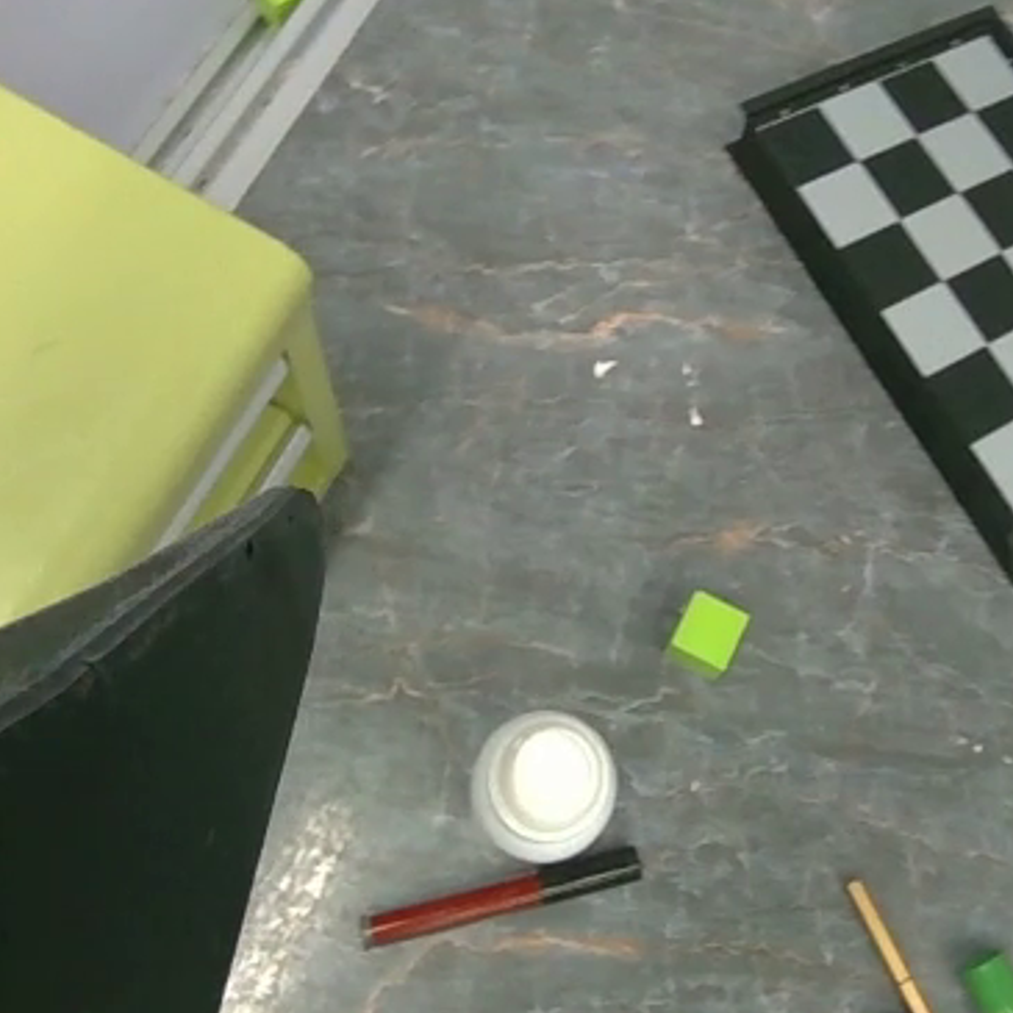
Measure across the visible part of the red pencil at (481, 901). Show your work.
Real span ≈ 10.2 cm
Endpoints: (364, 931), (639, 861)
Span in the image = √((639 - 364)² + (931 - 861)²) = 284 px
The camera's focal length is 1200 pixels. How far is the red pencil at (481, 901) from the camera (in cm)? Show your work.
Distance = focal length · real span / span in the image = 1200 · 10.2 / 284 = 43.1 cm
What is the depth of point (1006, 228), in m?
0.566
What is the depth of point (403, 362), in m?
0.529
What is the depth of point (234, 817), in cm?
11.8
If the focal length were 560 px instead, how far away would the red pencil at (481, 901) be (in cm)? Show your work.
Distance = focal length · real span / span in the image = 560 · 10.2 / 284 = 20.1 cm
